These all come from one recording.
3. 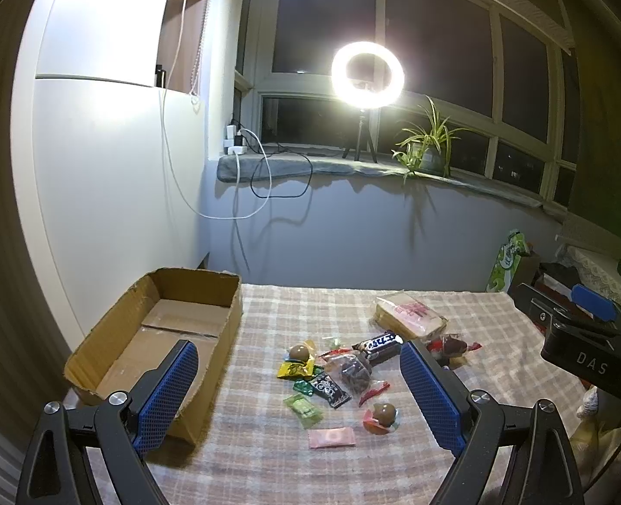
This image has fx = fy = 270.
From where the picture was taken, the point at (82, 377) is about 197 mm away.
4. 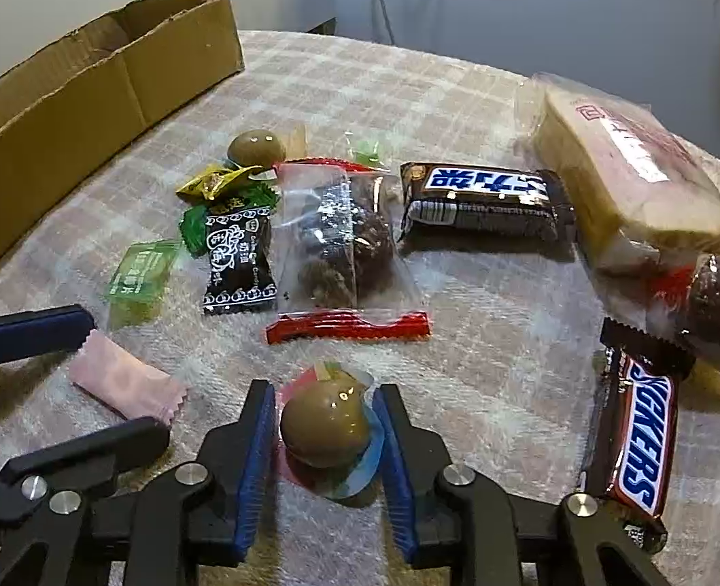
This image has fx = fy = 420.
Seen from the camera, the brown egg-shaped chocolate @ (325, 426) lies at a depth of 100 mm.
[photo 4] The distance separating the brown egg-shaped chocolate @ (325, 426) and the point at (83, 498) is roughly 60 mm.
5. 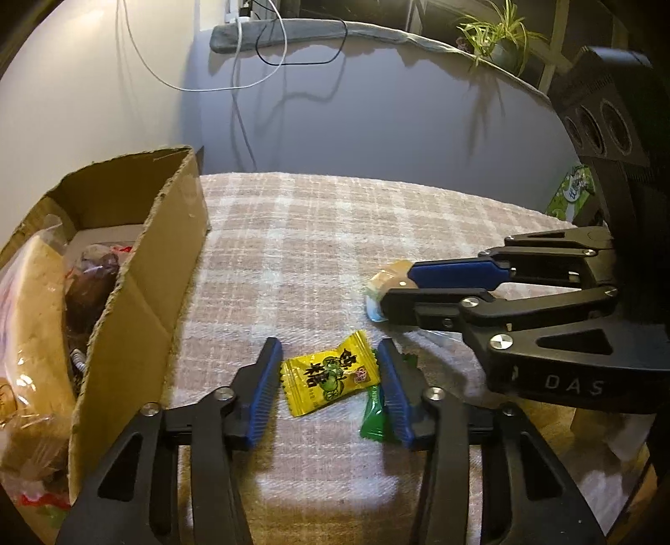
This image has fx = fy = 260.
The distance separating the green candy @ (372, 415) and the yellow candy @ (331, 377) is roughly 27 mm.
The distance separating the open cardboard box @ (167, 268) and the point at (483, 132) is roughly 749 mm.
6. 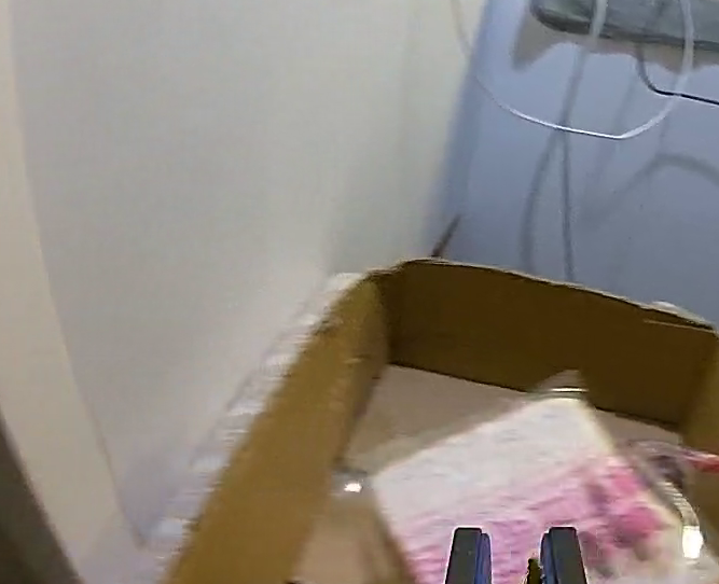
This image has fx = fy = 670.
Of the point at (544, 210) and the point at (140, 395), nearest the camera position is the point at (140, 395).
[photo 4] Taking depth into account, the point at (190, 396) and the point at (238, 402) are 18 mm apart.
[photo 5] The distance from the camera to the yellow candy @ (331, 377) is 112 mm.
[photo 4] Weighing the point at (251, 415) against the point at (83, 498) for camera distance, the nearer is the point at (83, 498).
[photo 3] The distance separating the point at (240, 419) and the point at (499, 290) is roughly 1070 mm.
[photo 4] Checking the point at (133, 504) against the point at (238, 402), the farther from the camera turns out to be the point at (238, 402).
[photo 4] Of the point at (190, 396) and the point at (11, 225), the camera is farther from the point at (11, 225).
